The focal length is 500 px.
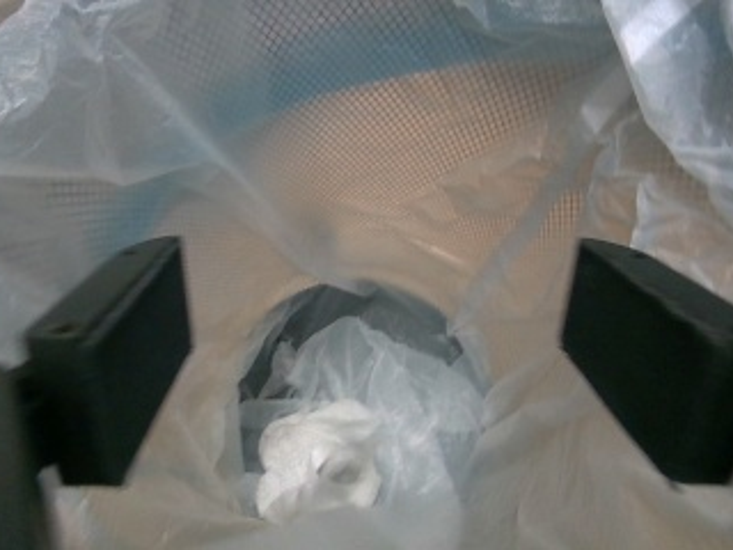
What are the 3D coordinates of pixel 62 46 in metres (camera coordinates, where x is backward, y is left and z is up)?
(-0.124, 0.079, 0.059)

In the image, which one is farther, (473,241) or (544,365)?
(473,241)

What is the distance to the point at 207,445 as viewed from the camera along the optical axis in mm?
288

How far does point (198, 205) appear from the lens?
0.208 m

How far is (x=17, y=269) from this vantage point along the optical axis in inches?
4.75

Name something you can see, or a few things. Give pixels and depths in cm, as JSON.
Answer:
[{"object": "liner", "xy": [342, 150], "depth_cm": 24.3}, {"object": "crumpled white wad", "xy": [326, 466], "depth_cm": 30.2}]

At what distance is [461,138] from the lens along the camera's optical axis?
225 millimetres

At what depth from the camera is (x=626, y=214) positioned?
0.169 meters

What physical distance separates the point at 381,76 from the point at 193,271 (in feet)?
0.423

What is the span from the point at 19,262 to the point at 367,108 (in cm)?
15.2

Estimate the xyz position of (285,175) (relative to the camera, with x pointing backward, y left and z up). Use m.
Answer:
(-0.232, 0.039, 0.047)

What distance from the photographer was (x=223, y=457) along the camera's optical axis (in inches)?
11.75

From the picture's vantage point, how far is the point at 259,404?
12.92 inches

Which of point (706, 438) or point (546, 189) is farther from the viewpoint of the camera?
point (546, 189)

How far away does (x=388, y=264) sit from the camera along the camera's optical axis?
0.337m

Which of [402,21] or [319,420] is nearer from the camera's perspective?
[402,21]

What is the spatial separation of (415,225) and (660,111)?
0.154 metres
